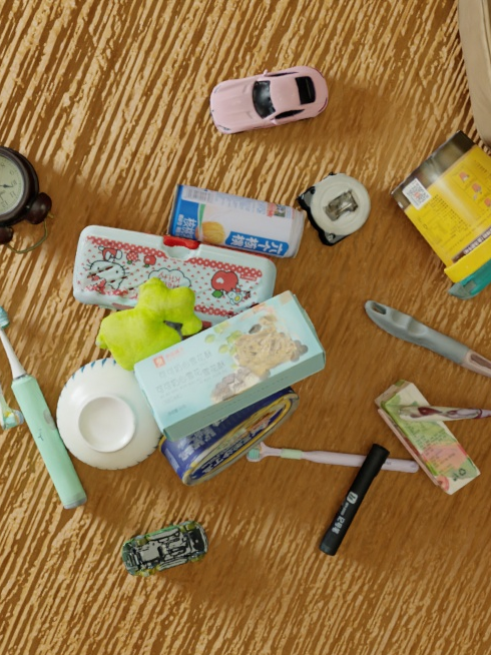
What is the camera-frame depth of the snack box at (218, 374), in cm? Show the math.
Opposite edges: (149, 406), (313, 326)
True size across the view ≈ 17.7 cm
Size in the image = √((313 - 149)² + (406 - 326)²) = 182 px
Focal length ≈ 920 px
Distance from the camera = focal length · true size / size in the image = 920 · 17.7 / 182 = 89.5 cm
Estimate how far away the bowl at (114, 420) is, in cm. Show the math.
Opposite edges: (82, 366), (131, 466)
True size across the view ≈ 11.4 cm
Size in the image = √((131 - 82)² + (466 - 366)²) = 111 px
Distance from the camera = focal length · true size / size in the image = 920 · 11.4 / 111 = 94.5 cm
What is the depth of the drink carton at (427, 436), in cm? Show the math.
Opposite edges: (388, 387), (464, 486)
True size across the view ≈ 13.2 cm
Size in the image = √((464 - 388)² + (486 - 387)²) = 125 px
Distance from the camera = focal length · true size / size in the image = 920 · 13.2 / 125 = 97.2 cm
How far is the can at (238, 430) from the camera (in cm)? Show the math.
Opposite edges: (165, 456), (299, 398)
True size across the view ≈ 14.9 cm
Size in the image = √((299 - 165)² + (456 - 398)²) = 146 px
Distance from the camera = focal length · true size / size in the image = 920 · 14.9 / 146 = 93.9 cm
